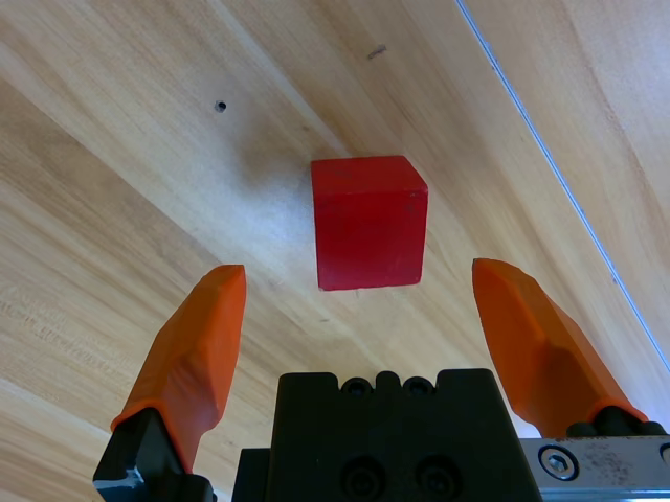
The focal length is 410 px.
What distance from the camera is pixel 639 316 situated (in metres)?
0.234

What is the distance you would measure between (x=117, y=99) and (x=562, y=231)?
206mm

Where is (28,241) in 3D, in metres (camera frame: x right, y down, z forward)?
(-0.137, -0.006, 0.182)

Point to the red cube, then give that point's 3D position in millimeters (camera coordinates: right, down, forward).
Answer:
(369, 220), at (12, -12, 144)

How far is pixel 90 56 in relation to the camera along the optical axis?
148 mm

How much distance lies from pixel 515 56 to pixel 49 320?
9.62 inches

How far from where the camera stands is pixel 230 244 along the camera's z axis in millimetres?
191

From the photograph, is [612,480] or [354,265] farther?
[354,265]

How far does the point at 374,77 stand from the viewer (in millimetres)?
160

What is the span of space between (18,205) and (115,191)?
0.042m

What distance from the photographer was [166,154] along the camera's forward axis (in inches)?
6.62

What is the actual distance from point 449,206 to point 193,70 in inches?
4.79

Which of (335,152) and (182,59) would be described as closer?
(182,59)

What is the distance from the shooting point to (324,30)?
5.92 inches

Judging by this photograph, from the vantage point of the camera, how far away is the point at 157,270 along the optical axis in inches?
7.66

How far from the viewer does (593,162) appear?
18.4 cm

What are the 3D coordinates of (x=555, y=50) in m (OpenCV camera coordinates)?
(0.087, -0.080, 0.159)

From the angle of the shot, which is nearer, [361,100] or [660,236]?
[361,100]
